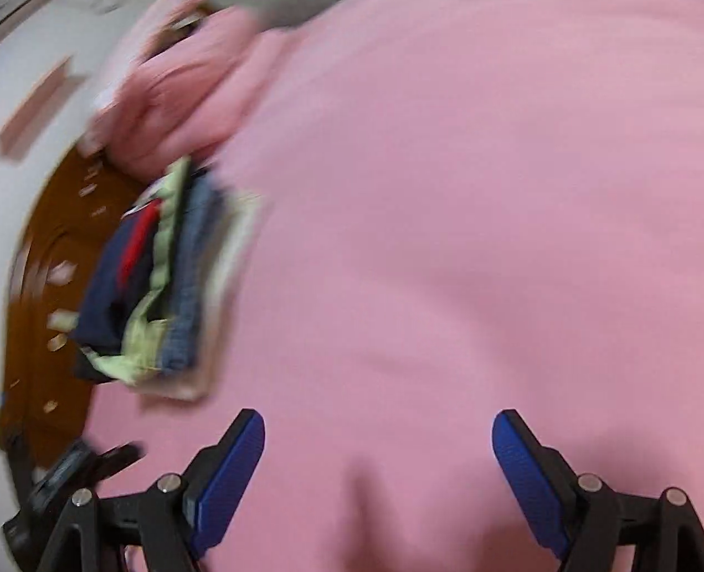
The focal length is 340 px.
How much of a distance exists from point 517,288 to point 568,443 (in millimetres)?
83

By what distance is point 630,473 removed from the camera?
0.09 meters

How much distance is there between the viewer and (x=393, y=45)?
407 mm

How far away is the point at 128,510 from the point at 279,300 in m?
0.26

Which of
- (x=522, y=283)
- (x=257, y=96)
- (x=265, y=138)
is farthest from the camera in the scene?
(x=257, y=96)

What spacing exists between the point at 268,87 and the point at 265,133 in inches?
15.35

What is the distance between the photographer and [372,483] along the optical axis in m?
0.17

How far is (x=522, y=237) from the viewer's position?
17.1 cm

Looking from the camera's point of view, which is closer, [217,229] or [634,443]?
[634,443]

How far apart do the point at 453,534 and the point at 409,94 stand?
1.214ft

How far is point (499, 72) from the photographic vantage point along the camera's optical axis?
0.771 feet

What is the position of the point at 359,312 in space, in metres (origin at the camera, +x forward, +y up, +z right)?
(0.234, -0.018, 0.005)

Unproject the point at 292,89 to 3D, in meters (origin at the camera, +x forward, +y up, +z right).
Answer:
(0.641, 0.428, -0.135)

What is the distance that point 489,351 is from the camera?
160mm

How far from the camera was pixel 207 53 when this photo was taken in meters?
0.82

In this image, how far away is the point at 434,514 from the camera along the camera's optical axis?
0.460 ft

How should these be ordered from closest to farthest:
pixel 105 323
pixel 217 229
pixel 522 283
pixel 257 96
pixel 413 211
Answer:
pixel 522 283 < pixel 413 211 < pixel 105 323 < pixel 217 229 < pixel 257 96

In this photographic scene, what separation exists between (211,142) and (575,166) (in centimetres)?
97.7

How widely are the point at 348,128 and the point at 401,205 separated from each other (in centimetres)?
17.3

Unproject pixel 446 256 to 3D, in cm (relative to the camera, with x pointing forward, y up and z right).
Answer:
(20.2, 1.9, 5.7)

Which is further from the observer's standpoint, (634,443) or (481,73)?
(481,73)

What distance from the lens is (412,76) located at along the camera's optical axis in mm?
324

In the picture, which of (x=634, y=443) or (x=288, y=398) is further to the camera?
(x=288, y=398)
